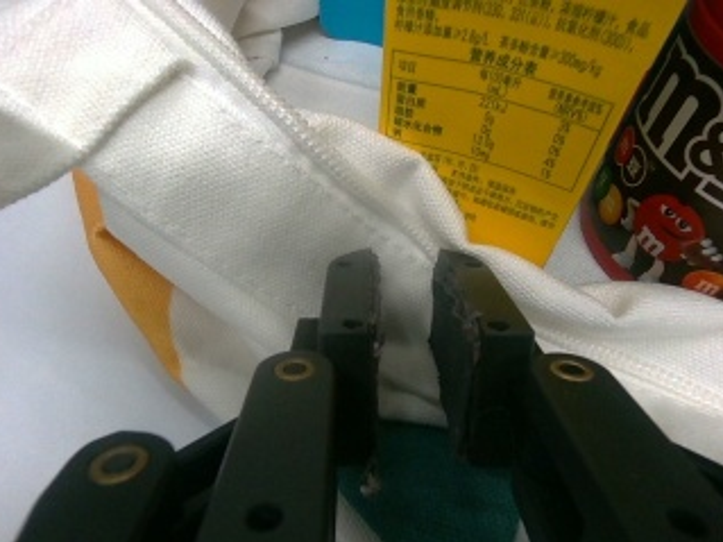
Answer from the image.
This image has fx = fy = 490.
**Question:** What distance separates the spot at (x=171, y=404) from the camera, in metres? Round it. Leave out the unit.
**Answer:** 0.11

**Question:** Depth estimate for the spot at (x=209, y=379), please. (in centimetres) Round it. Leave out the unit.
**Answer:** 11

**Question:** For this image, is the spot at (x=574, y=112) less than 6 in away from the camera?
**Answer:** Yes

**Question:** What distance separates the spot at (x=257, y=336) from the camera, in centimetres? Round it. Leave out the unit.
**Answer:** 10

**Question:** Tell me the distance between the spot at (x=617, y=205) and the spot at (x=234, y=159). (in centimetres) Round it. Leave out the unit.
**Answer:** 9

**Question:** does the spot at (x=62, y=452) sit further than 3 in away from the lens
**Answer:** Yes

